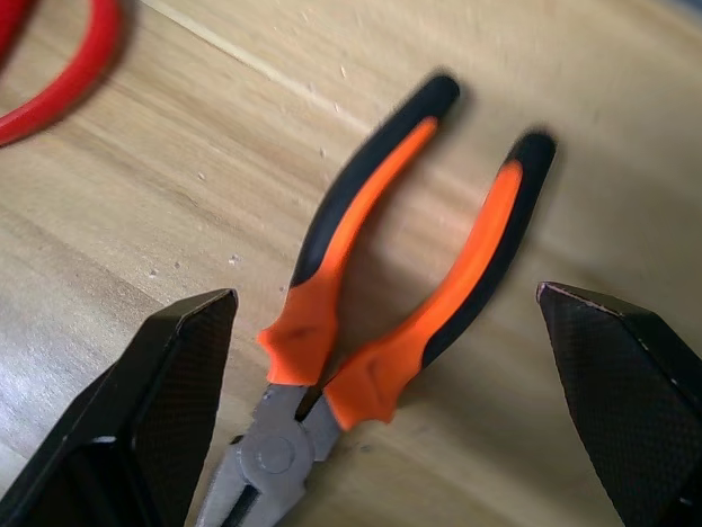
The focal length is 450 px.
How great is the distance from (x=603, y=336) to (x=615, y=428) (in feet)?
0.050

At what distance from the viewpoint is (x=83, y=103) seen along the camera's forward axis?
0.137m

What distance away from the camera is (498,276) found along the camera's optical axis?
0.128 m

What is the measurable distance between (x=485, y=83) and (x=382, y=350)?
0.308ft

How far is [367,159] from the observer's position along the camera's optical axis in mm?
126

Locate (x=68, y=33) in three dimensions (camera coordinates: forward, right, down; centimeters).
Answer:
(14.0, -9.1, -7.4)

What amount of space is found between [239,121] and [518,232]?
92mm

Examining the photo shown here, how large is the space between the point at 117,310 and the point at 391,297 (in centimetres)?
8.2

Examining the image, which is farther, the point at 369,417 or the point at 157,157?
the point at 157,157

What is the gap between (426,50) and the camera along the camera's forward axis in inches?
5.78

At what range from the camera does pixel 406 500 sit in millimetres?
129

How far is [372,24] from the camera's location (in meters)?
0.147

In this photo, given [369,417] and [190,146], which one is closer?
[369,417]

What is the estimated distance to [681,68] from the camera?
0.497 ft

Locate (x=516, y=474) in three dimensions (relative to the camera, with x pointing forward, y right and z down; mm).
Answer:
(131, 49, 63)

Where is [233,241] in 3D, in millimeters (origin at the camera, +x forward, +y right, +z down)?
(135, -36, -7)

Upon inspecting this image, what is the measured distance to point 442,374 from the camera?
132 millimetres

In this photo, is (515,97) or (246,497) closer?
(246,497)

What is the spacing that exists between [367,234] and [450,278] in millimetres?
28

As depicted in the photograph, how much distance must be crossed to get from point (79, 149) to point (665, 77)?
0.195 metres

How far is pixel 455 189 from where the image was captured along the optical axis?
0.140 meters
